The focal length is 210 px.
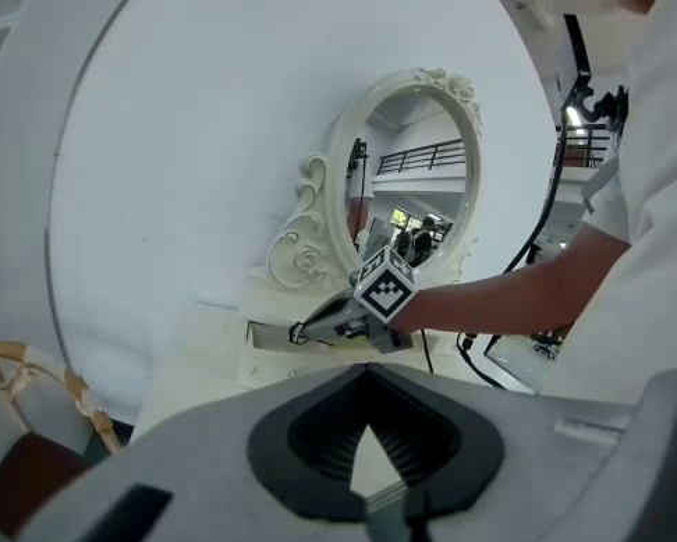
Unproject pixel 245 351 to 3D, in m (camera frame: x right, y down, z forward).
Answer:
(-0.147, 0.127, 0.309)

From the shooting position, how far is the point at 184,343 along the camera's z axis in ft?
1.142

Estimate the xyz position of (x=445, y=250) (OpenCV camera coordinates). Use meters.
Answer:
(0.358, -0.070, 0.652)

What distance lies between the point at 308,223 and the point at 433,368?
1.735 ft

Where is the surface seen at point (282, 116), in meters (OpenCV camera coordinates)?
(-0.132, -0.344, 0.402)

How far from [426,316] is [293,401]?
10.33 inches

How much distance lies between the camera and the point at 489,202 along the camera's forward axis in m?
0.646

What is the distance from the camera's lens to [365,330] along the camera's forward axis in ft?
1.070

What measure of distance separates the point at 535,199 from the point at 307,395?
132.8 cm

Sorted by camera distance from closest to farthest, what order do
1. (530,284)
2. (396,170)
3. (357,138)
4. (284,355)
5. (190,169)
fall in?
1. (530,284)
2. (284,355)
3. (190,169)
4. (357,138)
5. (396,170)

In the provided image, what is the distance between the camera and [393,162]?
0.546m

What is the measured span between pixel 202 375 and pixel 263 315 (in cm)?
15.3

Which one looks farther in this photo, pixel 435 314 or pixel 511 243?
pixel 511 243

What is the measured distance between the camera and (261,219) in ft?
1.553

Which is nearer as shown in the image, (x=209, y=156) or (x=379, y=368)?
(x=379, y=368)

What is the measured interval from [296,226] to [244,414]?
434mm

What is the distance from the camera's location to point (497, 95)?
0.499 metres

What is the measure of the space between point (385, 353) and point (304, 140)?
1.553ft

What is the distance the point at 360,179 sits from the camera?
518 millimetres

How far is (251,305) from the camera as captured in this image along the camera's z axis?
411 millimetres

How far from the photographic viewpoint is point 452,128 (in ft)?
1.792

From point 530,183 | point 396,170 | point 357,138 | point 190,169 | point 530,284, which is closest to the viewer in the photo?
point 530,284
